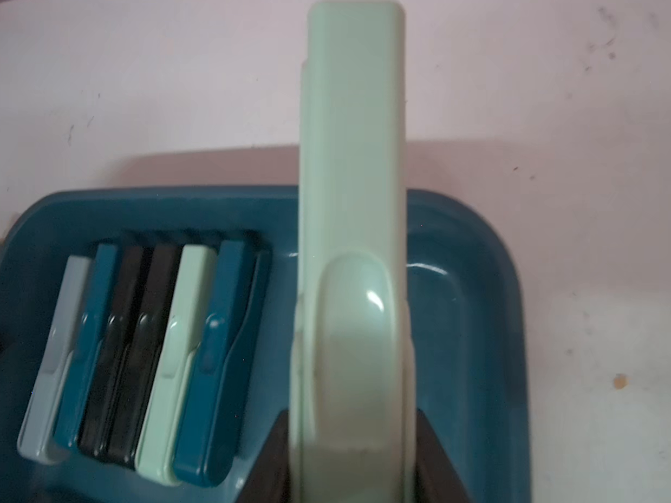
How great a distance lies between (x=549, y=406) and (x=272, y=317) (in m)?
0.181

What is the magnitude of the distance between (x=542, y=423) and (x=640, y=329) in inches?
2.90

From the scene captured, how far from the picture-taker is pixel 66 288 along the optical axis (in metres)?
0.295

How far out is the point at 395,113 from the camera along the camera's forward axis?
76 mm

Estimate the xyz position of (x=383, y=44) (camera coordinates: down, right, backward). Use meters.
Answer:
(-0.042, 0.011, -0.076)

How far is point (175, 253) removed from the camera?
274 millimetres

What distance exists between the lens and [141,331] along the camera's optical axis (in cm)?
26.5

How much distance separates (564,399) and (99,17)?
1.868 ft

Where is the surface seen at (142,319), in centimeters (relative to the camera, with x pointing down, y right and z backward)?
(4.4, -13.5, -26.6)

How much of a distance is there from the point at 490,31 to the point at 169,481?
0.363 m

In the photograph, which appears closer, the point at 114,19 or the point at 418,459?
the point at 418,459

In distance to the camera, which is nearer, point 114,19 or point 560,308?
point 560,308

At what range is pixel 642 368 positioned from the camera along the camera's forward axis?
7.76 inches

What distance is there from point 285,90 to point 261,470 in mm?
295

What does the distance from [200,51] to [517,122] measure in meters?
0.305

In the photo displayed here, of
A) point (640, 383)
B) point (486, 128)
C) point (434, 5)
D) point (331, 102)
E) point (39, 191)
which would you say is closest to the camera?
point (331, 102)

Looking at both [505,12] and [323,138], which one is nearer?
[323,138]

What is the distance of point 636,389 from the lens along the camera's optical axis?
19.6 cm

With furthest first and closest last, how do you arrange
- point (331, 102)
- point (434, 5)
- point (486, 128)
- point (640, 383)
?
point (434, 5), point (486, 128), point (640, 383), point (331, 102)

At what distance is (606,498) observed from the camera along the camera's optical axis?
0.633 ft

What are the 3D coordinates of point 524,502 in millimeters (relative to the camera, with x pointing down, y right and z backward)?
(96, 78, -154)

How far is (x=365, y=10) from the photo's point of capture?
7.6 centimetres

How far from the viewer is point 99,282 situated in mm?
287
